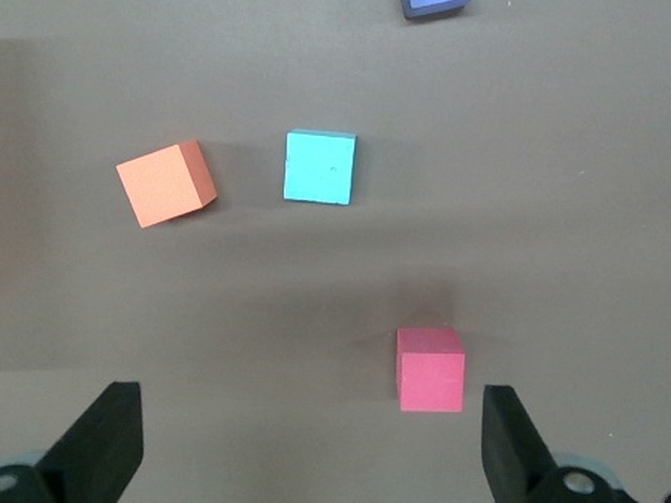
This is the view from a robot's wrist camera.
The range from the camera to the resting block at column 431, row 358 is 0.536 meters.
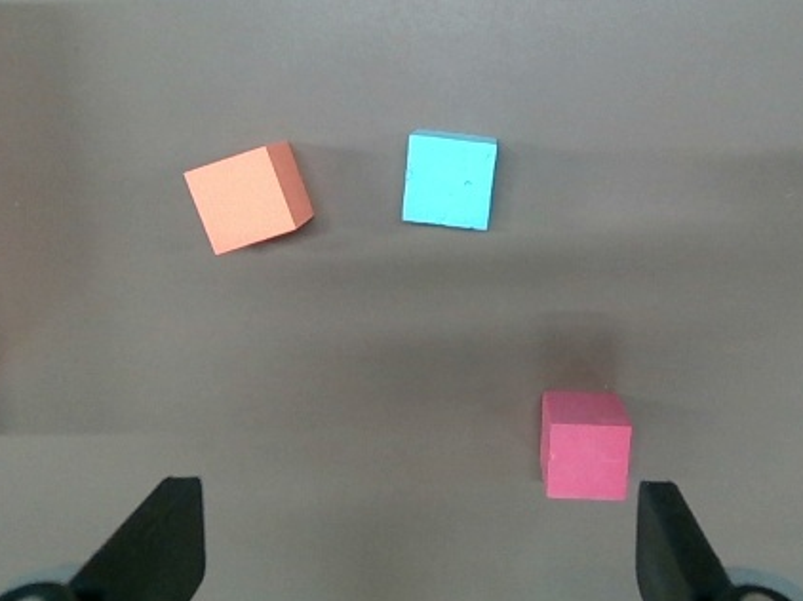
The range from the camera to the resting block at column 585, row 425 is 0.528 meters.
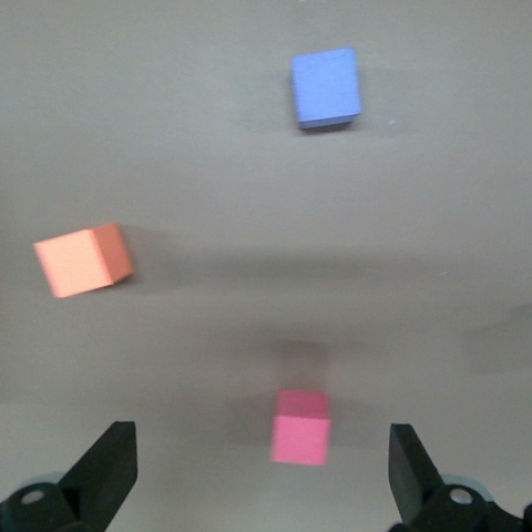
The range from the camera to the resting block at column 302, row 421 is 0.475 meters.
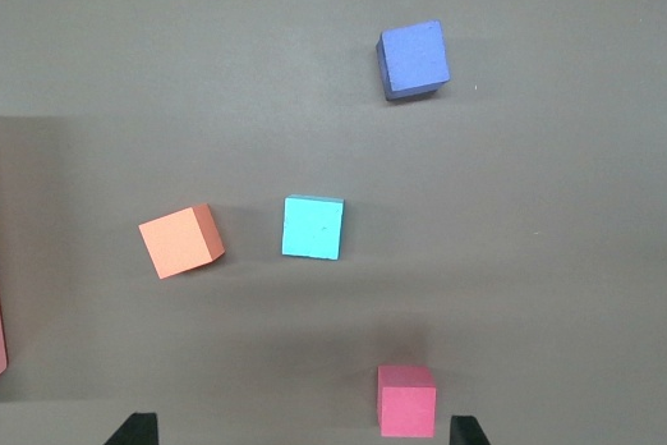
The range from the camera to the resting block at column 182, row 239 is 0.507 meters.
